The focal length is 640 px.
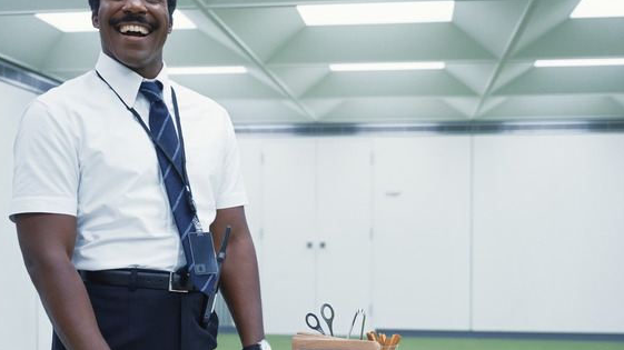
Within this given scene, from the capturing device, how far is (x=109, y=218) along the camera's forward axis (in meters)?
1.28

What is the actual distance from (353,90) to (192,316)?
405 centimetres

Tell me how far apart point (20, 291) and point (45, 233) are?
3545mm

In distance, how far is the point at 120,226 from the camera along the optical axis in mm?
1292

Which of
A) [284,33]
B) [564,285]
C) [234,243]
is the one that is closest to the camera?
[234,243]

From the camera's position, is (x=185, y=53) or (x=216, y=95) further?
(x=216, y=95)

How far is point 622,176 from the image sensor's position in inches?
263

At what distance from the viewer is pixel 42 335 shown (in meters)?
4.57

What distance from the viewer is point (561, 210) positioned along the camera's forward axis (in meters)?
6.68

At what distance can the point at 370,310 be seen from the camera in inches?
267

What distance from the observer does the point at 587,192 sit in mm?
6675

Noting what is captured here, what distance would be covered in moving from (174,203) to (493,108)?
17.3 feet

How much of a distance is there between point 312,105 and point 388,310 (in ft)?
7.90

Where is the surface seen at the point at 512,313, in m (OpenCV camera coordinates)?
(2.09, 1.45, 6.71)

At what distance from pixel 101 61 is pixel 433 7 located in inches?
102

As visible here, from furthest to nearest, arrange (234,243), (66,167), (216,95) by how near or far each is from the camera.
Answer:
(216,95) → (234,243) → (66,167)

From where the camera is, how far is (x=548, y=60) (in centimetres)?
416

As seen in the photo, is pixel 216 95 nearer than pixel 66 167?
No

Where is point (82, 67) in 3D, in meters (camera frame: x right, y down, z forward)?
(-1.54, -0.72, 4.26)

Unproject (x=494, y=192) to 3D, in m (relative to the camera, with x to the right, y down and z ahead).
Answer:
(1.91, 0.19, 6.75)

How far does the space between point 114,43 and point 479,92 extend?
4293mm

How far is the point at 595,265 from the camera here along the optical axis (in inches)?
262
